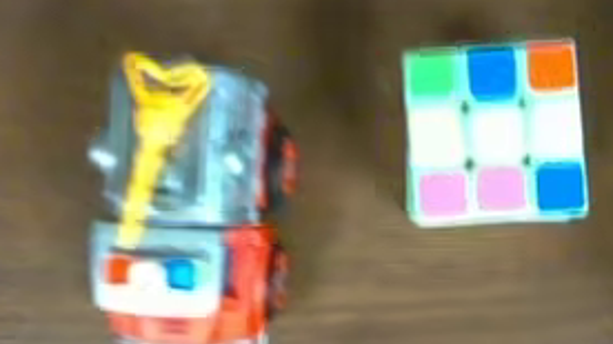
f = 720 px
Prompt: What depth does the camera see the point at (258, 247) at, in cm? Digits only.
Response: 25.8

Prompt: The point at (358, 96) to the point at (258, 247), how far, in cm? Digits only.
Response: 7.9

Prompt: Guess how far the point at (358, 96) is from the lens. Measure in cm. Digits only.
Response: 29.7

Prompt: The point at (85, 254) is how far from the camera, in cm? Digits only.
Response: 30.8

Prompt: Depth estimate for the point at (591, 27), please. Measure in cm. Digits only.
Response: 28.5

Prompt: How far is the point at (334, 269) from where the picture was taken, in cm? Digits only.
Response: 29.4

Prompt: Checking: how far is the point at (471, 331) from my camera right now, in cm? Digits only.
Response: 28.4

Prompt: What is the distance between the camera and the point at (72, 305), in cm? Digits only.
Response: 30.8

